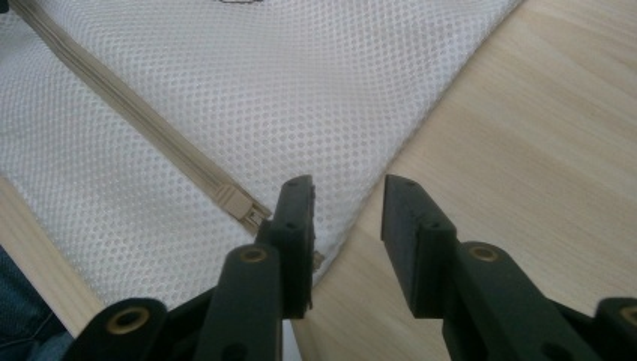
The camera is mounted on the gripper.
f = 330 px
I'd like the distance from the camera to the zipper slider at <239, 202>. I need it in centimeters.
about 14.5 centimeters

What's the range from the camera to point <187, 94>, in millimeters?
about 161 millimeters

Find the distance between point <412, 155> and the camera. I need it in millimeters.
about 152 millimeters

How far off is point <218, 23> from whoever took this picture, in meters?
about 0.185 meters

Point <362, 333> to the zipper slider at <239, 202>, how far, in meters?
about 0.075 meters

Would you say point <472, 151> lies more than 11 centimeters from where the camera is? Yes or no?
yes

